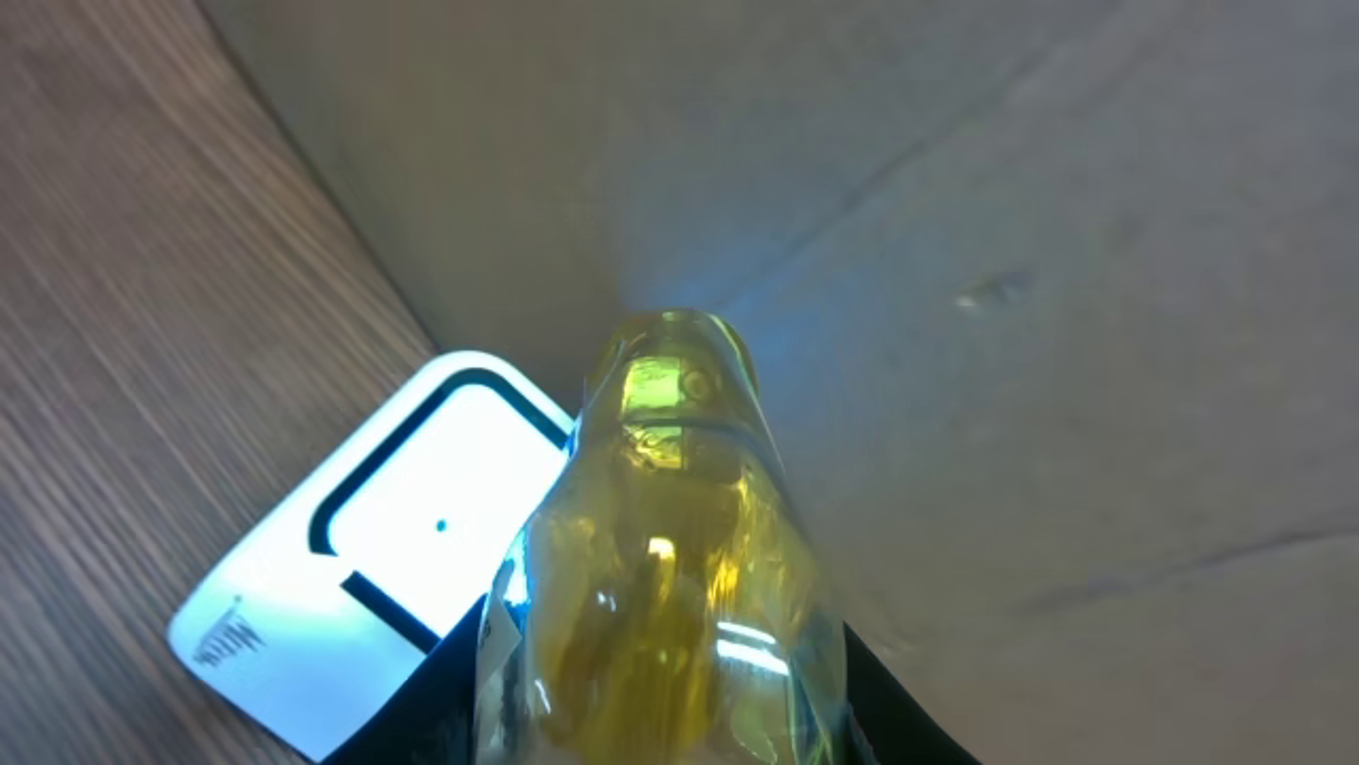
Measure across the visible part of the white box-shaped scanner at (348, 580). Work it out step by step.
Actual size ≈ 13.9 cm
Endpoints: (235, 706), (528, 380)
Apparent size = √((528 − 235)² + (706 − 380)²) = 438 px
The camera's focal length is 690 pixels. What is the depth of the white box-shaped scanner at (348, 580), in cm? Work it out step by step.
Distance = focal length × actual size / apparent size = 690 × 13.9 / 438 = 21.9 cm
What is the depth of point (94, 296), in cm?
25.9
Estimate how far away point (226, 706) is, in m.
0.226
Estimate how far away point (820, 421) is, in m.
0.249
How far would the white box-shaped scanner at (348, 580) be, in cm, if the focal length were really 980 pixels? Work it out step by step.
Distance = focal length × actual size / apparent size = 980 × 13.9 / 438 = 31.1 cm
